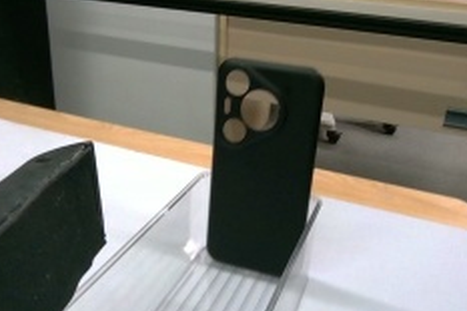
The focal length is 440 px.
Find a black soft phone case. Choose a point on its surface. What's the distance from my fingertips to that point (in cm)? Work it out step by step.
Where the fingertips would meet: at (297, 155), depth ≈ 11.2 cm
Black soft phone case: at (269, 93), depth ≈ 30.0 cm
Ahead = object depth - fingertip depth = 30.0 - 11.2 = 18.8 cm
Right of the fingertips ≈ -0.5 cm
Down from the fingertips ≈ -3.2 cm
Total distance = sqrt(ahead^2 + right^2 + down^2) = sqrt(18.8^2 + (-0.5)^2 + (-3.2)^2) = 19.1 cm
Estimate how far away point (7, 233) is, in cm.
6.3
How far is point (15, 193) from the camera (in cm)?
7.1
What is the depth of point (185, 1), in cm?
122.1
